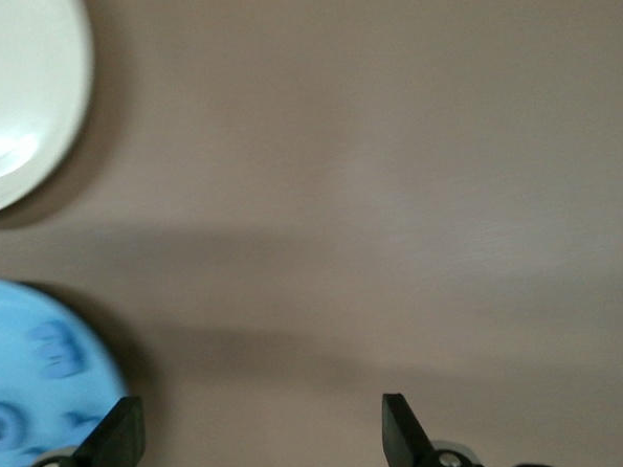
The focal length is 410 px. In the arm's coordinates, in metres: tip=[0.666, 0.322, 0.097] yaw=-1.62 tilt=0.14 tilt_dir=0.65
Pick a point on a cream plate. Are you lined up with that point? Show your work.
Cream plate: pixel (5, 104)
Where the gripper would land: (285, 343)
Gap right in the image ≈ -0.187 m
Gap up in the image ≈ 0.161 m
Image right, in the arm's axes = (cos(yaw), sin(yaw)) = (cos(-1.62), sin(-1.62)) = (-0.049, -0.999)
Image up, in the arm's axes = (-sin(yaw), cos(yaw)) = (0.999, -0.049)
Move = gap right × image right + gap up × image up = -0.187 × (-0.049, -0.999) + 0.161 × (0.999, -0.049) = (0.170, 0.179) m
Target = tip + move = (0.666, 0.322) + (0.170, 0.179) = (0.836, 0.501) m
Distance to move = √(0.170² + 0.179²) = 0.247 m
Lined up (within 0.02 m)? 0.247 ≥ 0.02, so no
